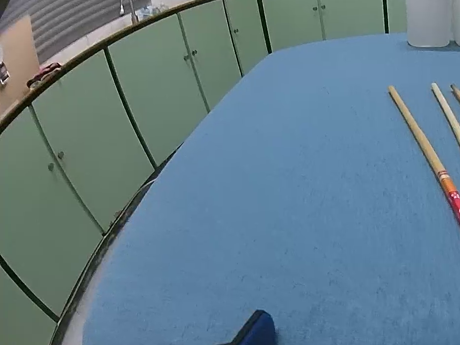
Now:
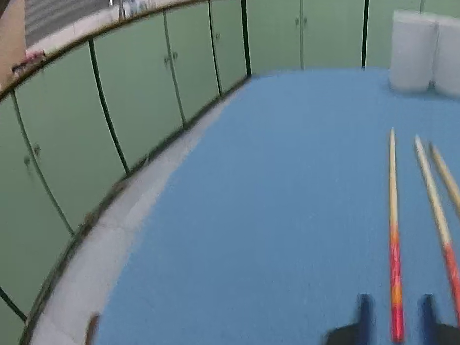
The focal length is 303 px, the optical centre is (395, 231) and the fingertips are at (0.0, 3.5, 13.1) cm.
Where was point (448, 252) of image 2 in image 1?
out of view
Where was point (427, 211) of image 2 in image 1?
[454, 146]
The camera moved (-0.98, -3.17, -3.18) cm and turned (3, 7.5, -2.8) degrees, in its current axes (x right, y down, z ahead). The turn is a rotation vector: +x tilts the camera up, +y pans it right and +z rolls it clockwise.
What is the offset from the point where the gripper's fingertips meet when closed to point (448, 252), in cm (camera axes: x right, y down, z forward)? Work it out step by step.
Same point in image 1: out of view, so can't triangulate
Estimated depth ≈ 20.0 cm
Right of the camera = (x − centre x) × depth ÷ focal length = (448 − 395) × 20.0 ÷ 303 = 3.5 cm
Down from the camera = (y − centre y) × depth ÷ focal length = (252 − 231) × 20.0 ÷ 303 = 1.4 cm
Offset = (right, down, depth) − fingertips = (3.5, 1.4, 20.0) − (0.0, 3.5, 13.1) = (3.5, -2.1, 6.9) cm
Would closing now pinch that exact spot? no
